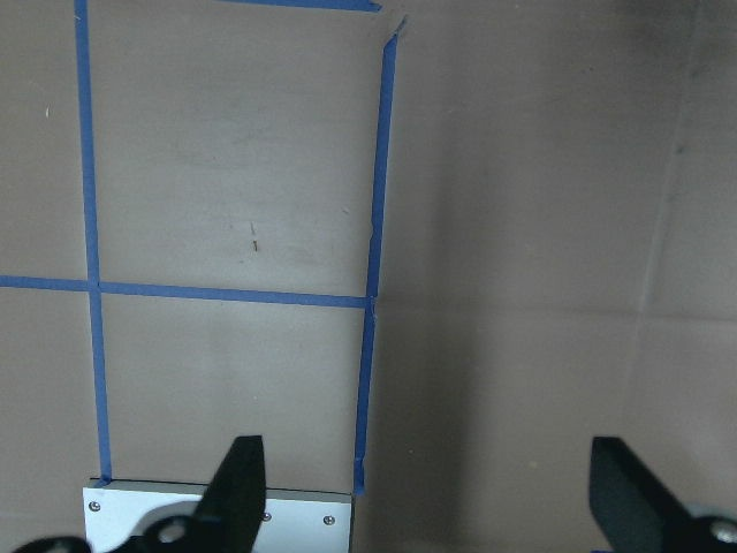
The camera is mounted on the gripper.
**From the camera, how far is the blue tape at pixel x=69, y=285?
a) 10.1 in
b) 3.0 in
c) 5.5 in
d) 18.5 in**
d

